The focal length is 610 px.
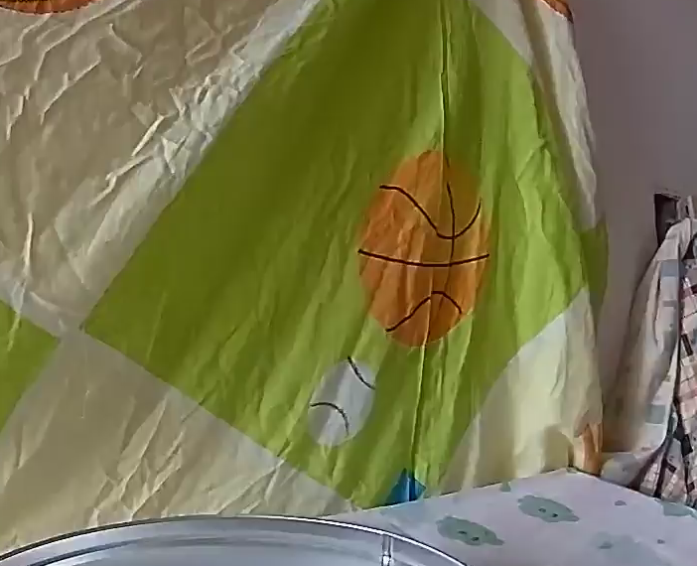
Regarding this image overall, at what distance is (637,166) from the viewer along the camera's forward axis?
27.30 inches

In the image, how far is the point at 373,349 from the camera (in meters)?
0.497

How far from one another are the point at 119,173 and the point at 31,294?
0.333 ft

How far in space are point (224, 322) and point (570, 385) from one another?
0.328m

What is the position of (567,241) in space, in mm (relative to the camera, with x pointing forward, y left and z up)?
(553, -209, 45)

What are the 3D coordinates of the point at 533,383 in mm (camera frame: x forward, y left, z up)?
(558, -179, -87)

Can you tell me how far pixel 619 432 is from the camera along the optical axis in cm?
62.8

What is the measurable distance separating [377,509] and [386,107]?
1.111 feet

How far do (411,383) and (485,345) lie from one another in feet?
0.277

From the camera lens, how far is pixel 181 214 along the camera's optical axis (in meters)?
0.413

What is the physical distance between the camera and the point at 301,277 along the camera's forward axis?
1.564 feet

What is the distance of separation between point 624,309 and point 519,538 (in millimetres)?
349

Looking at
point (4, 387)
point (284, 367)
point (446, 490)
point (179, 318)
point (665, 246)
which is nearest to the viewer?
point (4, 387)

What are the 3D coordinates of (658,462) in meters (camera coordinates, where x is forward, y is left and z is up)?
(0.605, -0.360, -0.176)

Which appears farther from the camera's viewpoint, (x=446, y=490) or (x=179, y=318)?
(x=446, y=490)

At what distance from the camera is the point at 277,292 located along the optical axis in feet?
1.535

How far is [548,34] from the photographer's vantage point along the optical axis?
1.909ft

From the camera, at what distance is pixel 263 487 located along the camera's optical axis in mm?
459

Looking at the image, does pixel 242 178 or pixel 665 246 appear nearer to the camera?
pixel 242 178

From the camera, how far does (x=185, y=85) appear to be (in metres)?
0.412

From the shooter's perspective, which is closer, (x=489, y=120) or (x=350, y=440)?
(x=350, y=440)

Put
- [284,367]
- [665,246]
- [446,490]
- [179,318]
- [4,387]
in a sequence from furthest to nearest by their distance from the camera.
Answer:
1. [665,246]
2. [446,490]
3. [284,367]
4. [179,318]
5. [4,387]

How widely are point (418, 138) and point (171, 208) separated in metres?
0.225
